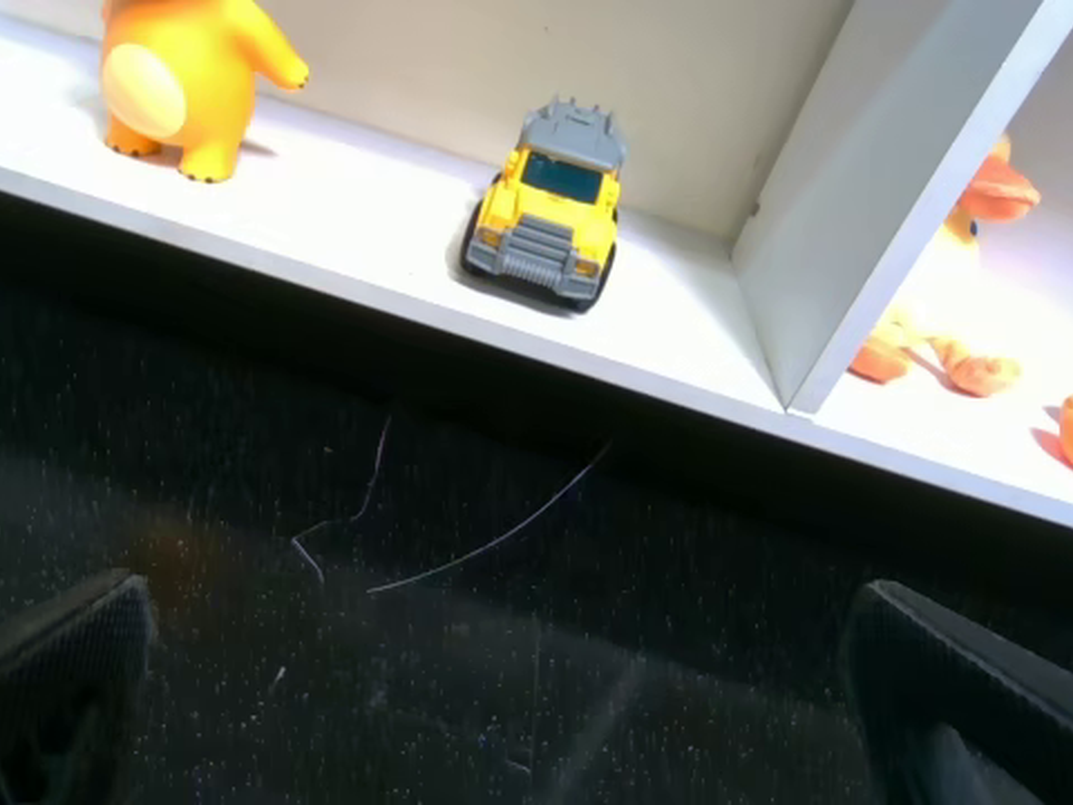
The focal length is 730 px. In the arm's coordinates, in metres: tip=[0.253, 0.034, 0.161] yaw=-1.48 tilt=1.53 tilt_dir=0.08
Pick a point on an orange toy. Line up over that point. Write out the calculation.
Orange toy: at (188, 48)
Going straight down, the gripper lands: below the image
Error right in the image ≈ -0.140 m
Error up in the image ≈ 0.263 m
Image right, in the arm's axes = (cos(yaw), sin(yaw)) = (cos(-1.48), sin(-1.48)) = (0.091, -0.996)
Image up, in the arm's axes = (-sin(yaw), cos(yaw)) = (0.996, 0.091)
Move = error right × image right + error up × image up = -0.140 × (0.091, -0.996) + 0.263 × (0.996, 0.091) = (0.249, 0.163) m
Goal = tip + move = (0.253, 0.034) + (0.249, 0.163) = (0.502, 0.197) m
Length of the move = √(0.249² + 0.163²) = 0.298 m
Lined up to begin with (within 0.02 m)? 0.298 ≥ 0.02, so no
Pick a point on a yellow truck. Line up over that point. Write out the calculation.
Yellow truck: at (542, 238)
Going straight down, the gripper lands: below the image
Error right in the image ≈ 0.022 m
Error up in the image ≈ 0.222 m
Image right, in the arm's axes = (cos(yaw), sin(yaw)) = (cos(-1.48), sin(-1.48)) = (0.091, -0.996)
Image up, in the arm's axes = (-sin(yaw), cos(yaw)) = (0.996, 0.091)
Move = error right × image right + error up × image up = 0.022 × (0.091, -0.996) + 0.222 × (0.996, 0.091) = (0.223, -0.002) m
Goal = tip + move = (0.253, 0.034) + (0.223, -0.002) = (0.476, 0.032) m
Length of the move = √(0.223² + (-0.002)²) = 0.223 m
Lined up to begin with (within 0.02 m)? 0.223 ≥ 0.02, so no
